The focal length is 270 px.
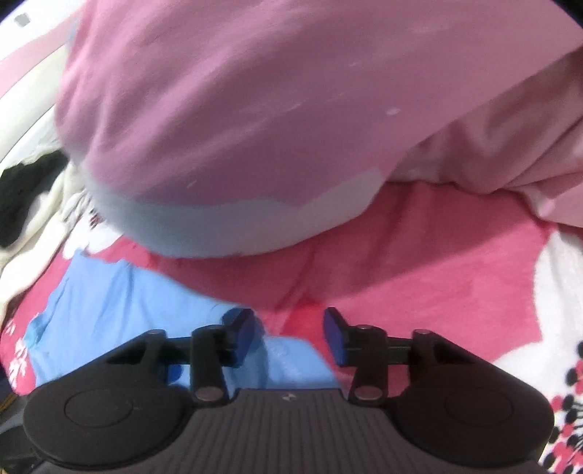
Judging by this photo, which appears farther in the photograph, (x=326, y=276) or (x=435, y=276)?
(x=326, y=276)

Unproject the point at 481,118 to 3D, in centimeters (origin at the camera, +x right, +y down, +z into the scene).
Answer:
(10.6, -7.3, 11.0)

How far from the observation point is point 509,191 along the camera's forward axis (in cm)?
14.0

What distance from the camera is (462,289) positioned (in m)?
0.127

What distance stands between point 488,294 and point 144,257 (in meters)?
0.264

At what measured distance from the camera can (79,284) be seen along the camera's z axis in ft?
0.755

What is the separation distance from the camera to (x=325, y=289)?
0.519 ft

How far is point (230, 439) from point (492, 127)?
0.178 m

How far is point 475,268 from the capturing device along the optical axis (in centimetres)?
13.0

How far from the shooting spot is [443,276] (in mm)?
136

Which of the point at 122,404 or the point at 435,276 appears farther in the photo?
the point at 435,276

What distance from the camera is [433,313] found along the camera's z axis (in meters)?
0.128

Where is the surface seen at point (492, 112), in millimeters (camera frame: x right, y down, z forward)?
(111, -75, 104)

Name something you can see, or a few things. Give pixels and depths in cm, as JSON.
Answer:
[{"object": "pink flowered blanket", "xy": [418, 255], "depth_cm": 14.8}]

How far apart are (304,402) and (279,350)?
88 millimetres

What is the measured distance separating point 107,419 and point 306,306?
0.412 feet

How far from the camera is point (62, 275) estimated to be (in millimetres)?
265

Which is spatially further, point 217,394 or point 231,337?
point 231,337
